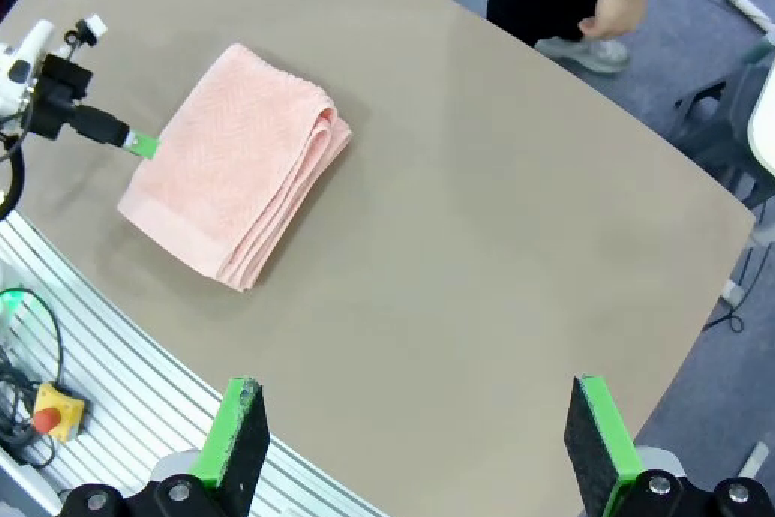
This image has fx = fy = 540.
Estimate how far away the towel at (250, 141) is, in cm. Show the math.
Physical span ≈ 25.2 cm
Edges: (176, 255), (294, 76)
Span in pixels = √((294 - 176)² + (255 - 76)²) = 214 px
Depth = focal length · physical span / span in pixels = 540 · 25.2 / 214 = 63.6 cm
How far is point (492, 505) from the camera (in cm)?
62.4
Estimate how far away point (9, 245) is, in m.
0.832
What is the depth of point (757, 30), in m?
1.608
